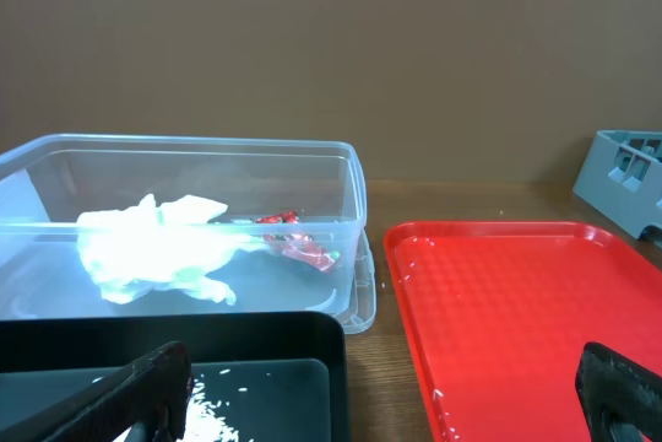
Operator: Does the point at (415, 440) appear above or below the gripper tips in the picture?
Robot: below
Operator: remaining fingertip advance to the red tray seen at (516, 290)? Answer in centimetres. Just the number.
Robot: 26
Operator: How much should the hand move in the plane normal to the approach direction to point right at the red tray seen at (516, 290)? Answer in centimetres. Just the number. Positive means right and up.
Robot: (13, -17)
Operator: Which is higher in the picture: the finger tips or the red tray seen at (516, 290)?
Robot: the red tray seen at (516, 290)
